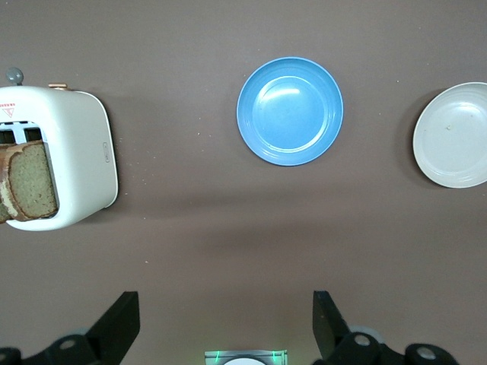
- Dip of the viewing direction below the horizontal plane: 78 degrees
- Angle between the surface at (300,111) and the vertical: 89 degrees
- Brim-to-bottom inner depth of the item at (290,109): 14 millimetres
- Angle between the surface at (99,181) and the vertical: 0 degrees
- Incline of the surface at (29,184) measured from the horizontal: 89 degrees
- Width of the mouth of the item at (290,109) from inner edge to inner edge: 185 millimetres
